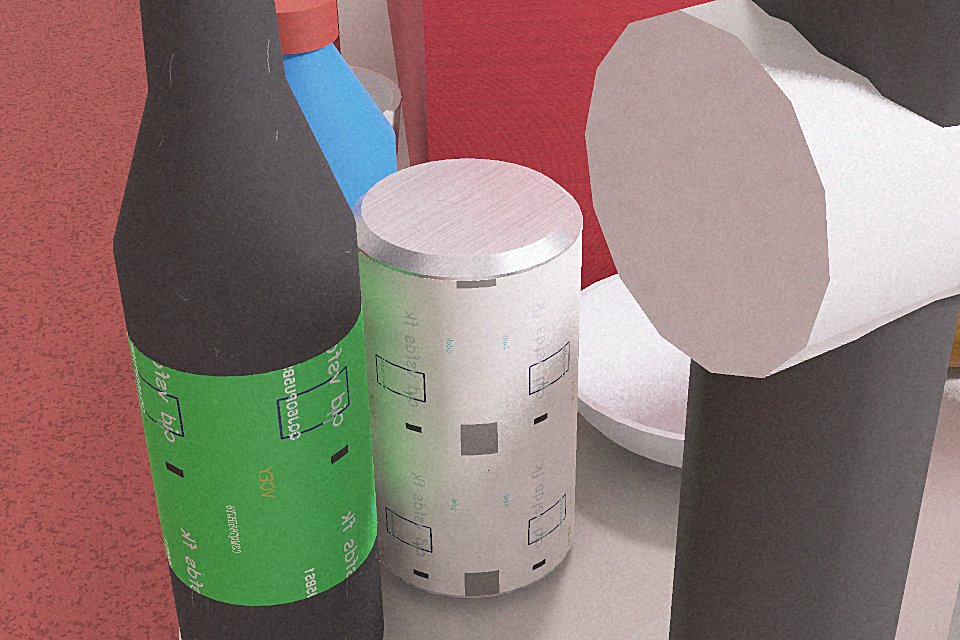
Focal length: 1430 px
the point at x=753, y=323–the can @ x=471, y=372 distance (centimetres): 14.8
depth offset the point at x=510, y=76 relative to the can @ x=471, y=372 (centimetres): 11.4
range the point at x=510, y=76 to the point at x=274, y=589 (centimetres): 21.1
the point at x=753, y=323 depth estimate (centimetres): 25.3
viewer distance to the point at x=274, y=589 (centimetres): 38.2
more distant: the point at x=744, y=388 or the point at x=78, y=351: point at x=78, y=351
